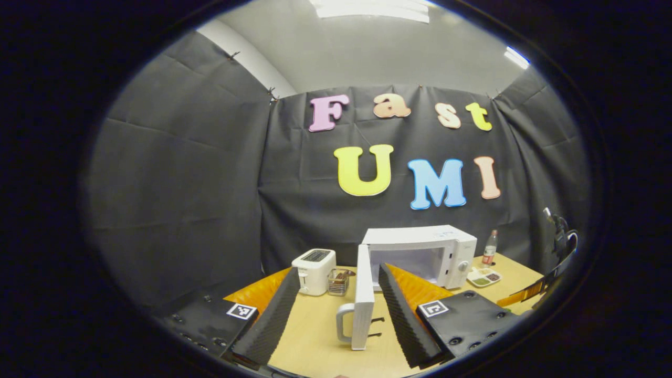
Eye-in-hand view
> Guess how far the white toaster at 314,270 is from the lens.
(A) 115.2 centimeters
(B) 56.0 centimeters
(B) 56.0 centimeters
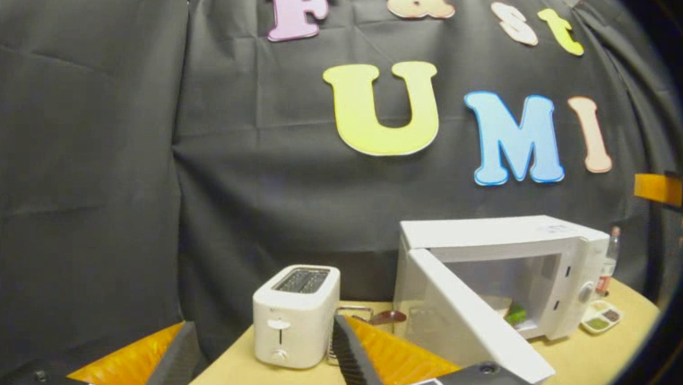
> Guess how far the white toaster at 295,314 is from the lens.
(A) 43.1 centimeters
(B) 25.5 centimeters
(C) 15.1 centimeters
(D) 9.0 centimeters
(A) 43.1 centimeters
